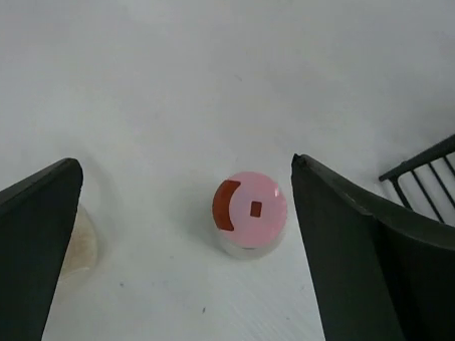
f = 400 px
forward distance from fingertips along the gripper's axis to the pink-capped jar (centimetres):
3
L/R of the pink-capped jar w.r.t. gripper:
right
